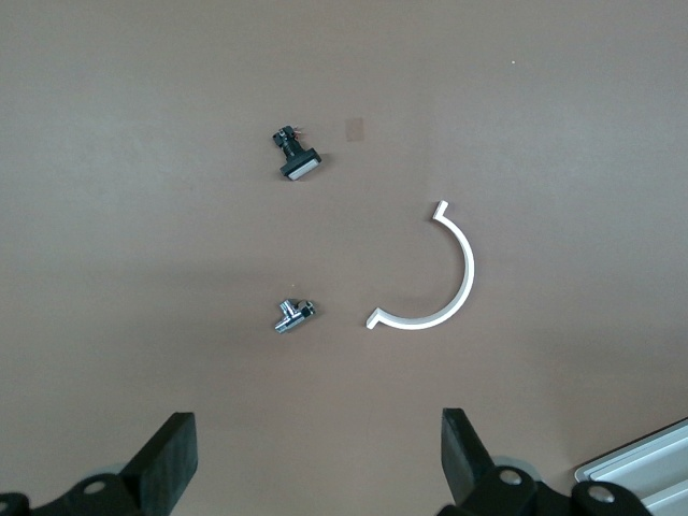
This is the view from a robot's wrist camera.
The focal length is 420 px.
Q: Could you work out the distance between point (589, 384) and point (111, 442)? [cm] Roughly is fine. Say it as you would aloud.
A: seventy centimetres
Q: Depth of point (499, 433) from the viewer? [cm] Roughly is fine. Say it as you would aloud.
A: fifty-eight centimetres
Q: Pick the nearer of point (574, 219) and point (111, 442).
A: point (574, 219)
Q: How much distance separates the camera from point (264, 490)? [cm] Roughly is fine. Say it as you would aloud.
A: sixty-two centimetres
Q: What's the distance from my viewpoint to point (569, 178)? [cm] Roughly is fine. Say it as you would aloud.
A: fifty-three centimetres
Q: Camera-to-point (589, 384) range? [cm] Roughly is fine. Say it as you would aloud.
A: fifty-seven centimetres
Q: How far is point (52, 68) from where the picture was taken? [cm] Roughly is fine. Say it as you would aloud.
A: fifty-five centimetres
